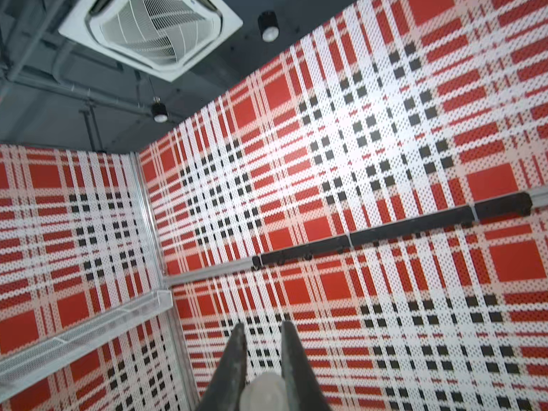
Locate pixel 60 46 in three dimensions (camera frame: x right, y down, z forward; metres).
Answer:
(-1.565, -1.088, 1.672)

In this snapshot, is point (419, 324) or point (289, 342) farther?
point (419, 324)

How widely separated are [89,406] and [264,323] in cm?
51.7

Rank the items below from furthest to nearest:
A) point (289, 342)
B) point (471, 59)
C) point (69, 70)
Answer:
point (69, 70)
point (471, 59)
point (289, 342)

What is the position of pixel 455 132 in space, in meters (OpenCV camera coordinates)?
(0.357, -0.135, 0.486)

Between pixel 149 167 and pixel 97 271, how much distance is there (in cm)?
37.5

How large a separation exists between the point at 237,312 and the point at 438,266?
1.896 feet

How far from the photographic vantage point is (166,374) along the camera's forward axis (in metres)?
0.835

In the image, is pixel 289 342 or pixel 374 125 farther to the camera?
pixel 374 125

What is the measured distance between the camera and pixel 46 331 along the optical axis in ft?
1.937

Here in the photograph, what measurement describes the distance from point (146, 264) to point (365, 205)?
0.775 m

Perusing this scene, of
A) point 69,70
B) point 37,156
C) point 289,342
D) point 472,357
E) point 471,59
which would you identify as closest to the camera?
point 289,342

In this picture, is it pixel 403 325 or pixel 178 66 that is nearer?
pixel 403 325

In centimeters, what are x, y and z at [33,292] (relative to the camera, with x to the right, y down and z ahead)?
(-61.8, 20.7, 58.6)

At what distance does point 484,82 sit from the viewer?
0.459 m

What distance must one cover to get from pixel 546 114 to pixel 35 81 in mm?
2948

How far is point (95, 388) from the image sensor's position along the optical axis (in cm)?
65.3

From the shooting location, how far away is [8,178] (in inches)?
23.34

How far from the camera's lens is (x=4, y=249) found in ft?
1.833

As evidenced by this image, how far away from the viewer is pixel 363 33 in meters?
0.530

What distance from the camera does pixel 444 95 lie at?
0.486 m

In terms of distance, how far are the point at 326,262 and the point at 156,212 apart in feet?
2.153

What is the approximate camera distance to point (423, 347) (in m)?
0.564
